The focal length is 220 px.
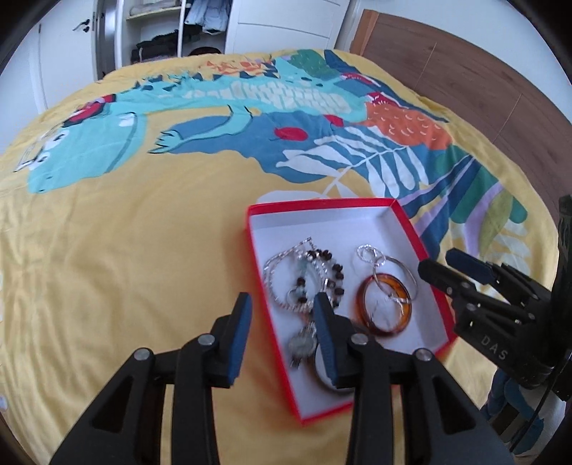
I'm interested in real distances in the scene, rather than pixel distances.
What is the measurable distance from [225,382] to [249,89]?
0.60 meters

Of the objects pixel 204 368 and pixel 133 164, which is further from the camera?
pixel 133 164

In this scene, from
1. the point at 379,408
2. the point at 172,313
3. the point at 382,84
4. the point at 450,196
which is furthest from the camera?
the point at 382,84

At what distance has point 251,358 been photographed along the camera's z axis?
0.559 feet

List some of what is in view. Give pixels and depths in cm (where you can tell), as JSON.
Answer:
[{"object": "amber bangle", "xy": [384, 304]}, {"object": "red box", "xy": [324, 205], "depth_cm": 24.3}, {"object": "wooden headboard", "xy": [465, 82]}, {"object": "yellow cover", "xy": [125, 250], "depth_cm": 19.6}, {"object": "small pendant", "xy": [302, 345], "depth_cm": 18.3}]

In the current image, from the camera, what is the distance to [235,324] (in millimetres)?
87

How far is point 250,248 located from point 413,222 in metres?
0.26

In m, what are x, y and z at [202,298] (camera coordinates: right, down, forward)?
(-0.075, 0.053, 0.191)

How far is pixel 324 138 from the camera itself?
0.37 metres

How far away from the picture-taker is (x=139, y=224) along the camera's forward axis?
214 millimetres

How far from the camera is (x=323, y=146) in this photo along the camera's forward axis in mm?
332

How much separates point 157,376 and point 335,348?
0.07 metres

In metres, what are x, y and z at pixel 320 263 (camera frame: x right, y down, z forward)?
(0.040, 0.024, 0.234)

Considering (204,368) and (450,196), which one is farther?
(450,196)

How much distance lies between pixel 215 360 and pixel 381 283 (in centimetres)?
21.2

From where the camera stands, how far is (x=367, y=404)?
1.82 inches

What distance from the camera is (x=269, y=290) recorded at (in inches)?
8.22

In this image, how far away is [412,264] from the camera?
24.7cm
